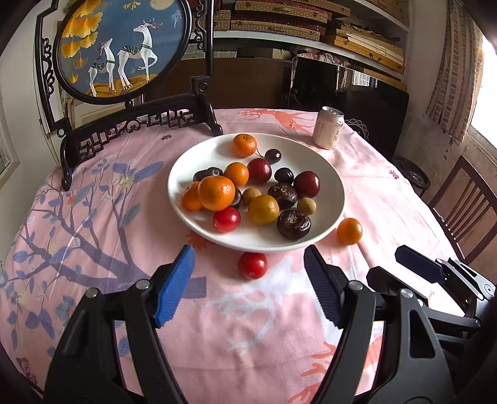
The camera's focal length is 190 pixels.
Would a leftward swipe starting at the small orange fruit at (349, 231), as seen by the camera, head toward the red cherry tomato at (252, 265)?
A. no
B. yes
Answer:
B
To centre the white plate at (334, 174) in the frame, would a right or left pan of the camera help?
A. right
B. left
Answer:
A
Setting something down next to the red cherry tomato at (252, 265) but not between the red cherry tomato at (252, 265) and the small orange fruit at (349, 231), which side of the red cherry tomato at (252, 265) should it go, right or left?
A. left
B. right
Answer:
A
